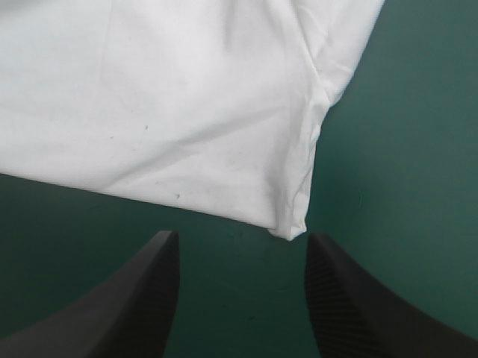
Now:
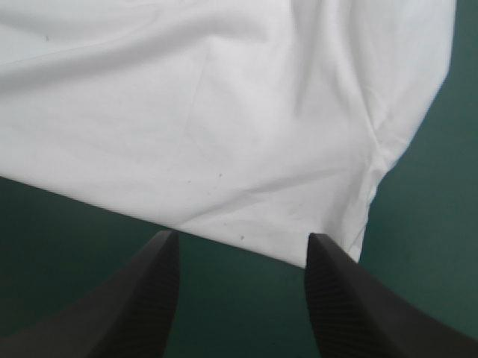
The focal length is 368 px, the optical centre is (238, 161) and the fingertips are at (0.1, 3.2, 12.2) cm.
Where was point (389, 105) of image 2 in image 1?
[327, 27]
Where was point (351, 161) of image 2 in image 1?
[289, 97]
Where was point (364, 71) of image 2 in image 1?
out of view
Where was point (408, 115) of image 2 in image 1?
[349, 38]
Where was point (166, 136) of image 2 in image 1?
[79, 86]
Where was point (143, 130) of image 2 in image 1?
[52, 81]
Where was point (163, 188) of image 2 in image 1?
[81, 147]
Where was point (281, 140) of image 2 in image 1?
[211, 80]
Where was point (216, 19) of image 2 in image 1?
out of view
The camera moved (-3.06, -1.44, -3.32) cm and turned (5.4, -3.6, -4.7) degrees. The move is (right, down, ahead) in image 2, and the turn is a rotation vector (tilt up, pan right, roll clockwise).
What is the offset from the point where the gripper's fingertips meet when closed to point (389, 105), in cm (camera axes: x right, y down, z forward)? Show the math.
Same point in image 1: (327, 27)
Lens distortion: small
Corrected for the turn = (327, 27) rotated by (-5.4, 3.6, 4.7) degrees = (358, 72)
Shift in y = 72 - 105 = -33 px
Pixels from centre = 72 - 161 = -89 px
Depth = (focal length * move down - pixels from centre * move ahead) / shift = (368 * (-1.44) - (-89) * (-3.32)) / (-33) = (-529.92 - 295.48) / (-33) = -825.4 / (-33) = 25.0 cm
Right of the camera = (x - centre x) * depth / focal length = (389 - 238) * 25.0 / 368 = 10.3 cm
Down from the camera = (y - centre y) * depth / focal length = (105 - 161) * 25.0 / 368 = -3.8 cm
Offset = (right, down, depth) - fingertips = (10.3, -3.8, 25.0) - (0.1, 3.2, 12.2) = (10.2, -7.0, 12.8) cm
Is that point where the fingertips would close? no
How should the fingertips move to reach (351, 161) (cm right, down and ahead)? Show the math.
Same point in image 1: (289, 97)
Lens distortion: small
Corrected for the turn = (289, 97) rotated by (-5.4, 3.6, 4.7) degrees = (316, 137)
Shift in x = 316 - 351 = -35 px
Pixels from centre = 316 - 238 = 78 px
Depth = (focal length * move right - pixels from centre * move ahead) / shift = (368 * (-3.06) - 78 * (-3.32)) / (-35) = (-1126.08 - (-258.96)) / (-35) = -867.12 / (-35) = 24.8 cm
Right of the camera = (x - centre x) * depth / focal length = (351 - 238) * 24.8 / 368 = 7.6 cm
Down from the camera = (y - centre y) * depth / focal length = (161 - 161) * 24.8 / 368 = 0.0 cm
Offset = (right, down, depth) - fingertips = (7.6, 0.0, 24.8) - (0.1, 3.2, 12.2) = (7.5, -3.2, 12.6) cm
Is that point where the fingertips would close? no
